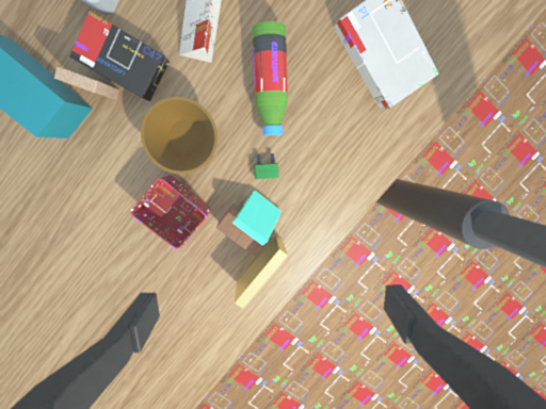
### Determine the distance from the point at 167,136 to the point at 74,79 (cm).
13.4cm

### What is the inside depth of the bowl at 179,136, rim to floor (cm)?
4.8cm

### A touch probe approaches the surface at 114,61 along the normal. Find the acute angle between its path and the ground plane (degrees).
90 deg

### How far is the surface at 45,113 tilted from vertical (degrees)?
89 deg

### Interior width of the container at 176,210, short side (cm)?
6.9cm

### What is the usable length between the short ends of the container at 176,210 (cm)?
8.7cm

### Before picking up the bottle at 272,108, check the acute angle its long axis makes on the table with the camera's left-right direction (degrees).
88 deg

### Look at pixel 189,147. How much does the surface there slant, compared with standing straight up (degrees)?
90 deg

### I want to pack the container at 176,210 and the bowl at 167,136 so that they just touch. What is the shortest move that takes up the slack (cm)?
1.4cm

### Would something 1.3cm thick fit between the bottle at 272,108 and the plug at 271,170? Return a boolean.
True

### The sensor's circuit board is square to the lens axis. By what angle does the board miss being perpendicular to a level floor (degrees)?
78 deg

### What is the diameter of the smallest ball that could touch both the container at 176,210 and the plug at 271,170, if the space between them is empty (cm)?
9.0cm

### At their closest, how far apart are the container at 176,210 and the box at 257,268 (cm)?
11.3cm

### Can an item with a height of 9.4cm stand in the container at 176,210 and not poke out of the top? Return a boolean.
False

